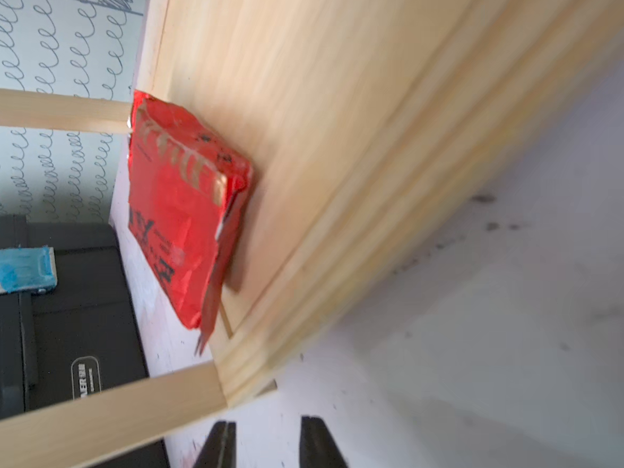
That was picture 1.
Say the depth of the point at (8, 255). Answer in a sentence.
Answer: I'd estimate 30.3 centimetres.
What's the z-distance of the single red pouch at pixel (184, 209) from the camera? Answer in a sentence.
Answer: The camera is 10.7 centimetres from the single red pouch at pixel (184, 209).
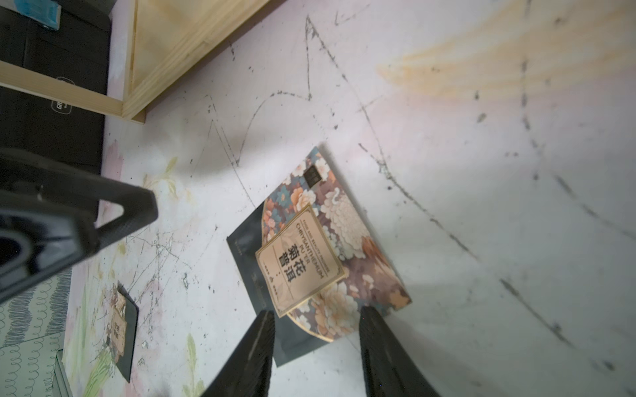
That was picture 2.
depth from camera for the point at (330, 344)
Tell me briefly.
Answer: Maybe 10.8 centimetres.
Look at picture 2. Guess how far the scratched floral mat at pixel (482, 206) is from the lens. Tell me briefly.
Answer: Depth: 7.8 centimetres.
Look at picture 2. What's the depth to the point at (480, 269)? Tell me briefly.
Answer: Around 7.7 centimetres.
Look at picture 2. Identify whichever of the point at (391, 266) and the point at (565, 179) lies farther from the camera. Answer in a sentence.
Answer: The point at (391, 266), it's more distant.
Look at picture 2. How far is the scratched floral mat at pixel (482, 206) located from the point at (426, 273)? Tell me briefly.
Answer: Roughly 3.0 centimetres in a straight line.
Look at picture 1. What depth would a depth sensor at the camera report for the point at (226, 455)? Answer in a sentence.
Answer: The point at (226, 455) sits about 7.9 centimetres away.
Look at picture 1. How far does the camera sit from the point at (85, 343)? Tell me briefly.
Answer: Depth: 30.5 centimetres.
